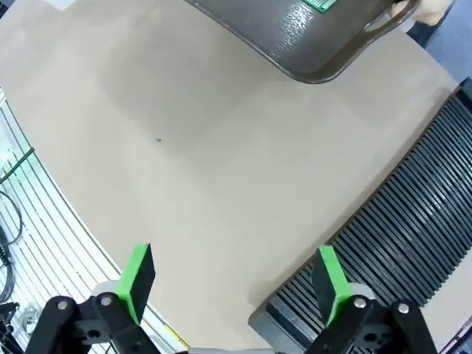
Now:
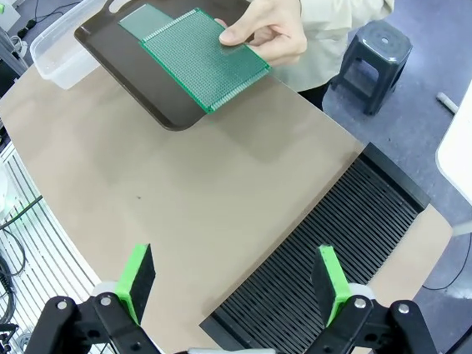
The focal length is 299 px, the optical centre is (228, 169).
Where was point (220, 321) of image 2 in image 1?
[274, 314]
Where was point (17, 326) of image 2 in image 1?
[18, 305]
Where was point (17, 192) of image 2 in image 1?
[11, 143]
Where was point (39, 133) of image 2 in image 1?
[29, 67]
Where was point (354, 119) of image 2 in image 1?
hidden
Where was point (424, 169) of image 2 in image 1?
hidden
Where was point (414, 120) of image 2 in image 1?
[459, 65]
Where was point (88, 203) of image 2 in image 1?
[90, 151]
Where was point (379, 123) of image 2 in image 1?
hidden
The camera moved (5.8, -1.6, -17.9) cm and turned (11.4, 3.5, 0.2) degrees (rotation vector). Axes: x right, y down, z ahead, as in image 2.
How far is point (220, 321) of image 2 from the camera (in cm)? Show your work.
In image 1: (274, 314)
Lens distortion: too large to triangulate
Depth by eye ≈ 50.4 cm
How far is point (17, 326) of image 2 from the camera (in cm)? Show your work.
In image 1: (18, 305)
Lens distortion: too large to triangulate
Depth by eye ≈ 61.7 cm
